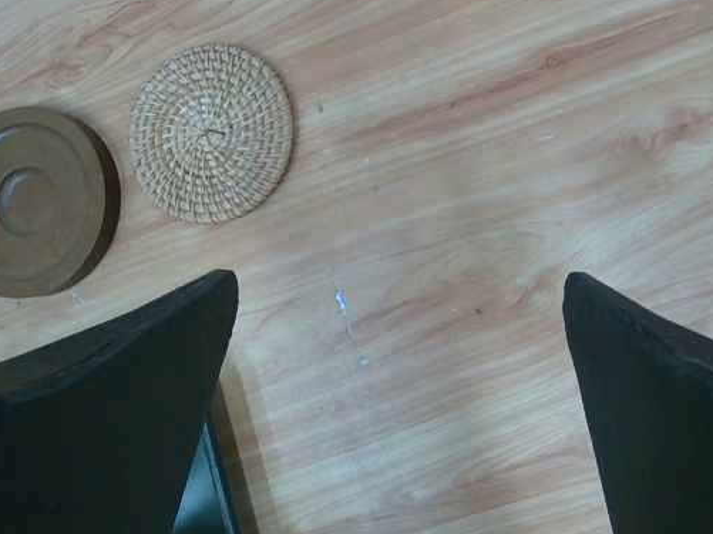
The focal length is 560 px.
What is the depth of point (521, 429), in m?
0.270
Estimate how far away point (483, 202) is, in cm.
28.0
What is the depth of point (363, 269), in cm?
28.8
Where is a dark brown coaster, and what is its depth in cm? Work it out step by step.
Position in the image: (44, 178)
Edges: (45, 110), (45, 294)
Size in the image = 294 − 110 = 184 px
Actual size ≈ 10.5 cm
Distance from the camera = focal length × actual size / size in the image = 560 × 10.5 / 184 = 32.0 cm
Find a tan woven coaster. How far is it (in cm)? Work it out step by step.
Position in the image: (212, 117)
Edges: (211, 44), (211, 221)
Size in the image = 221 − 44 = 177 px
Actual size ≈ 9.9 cm
Distance from the camera = focal length × actual size / size in the image = 560 × 9.9 / 177 = 31.3 cm
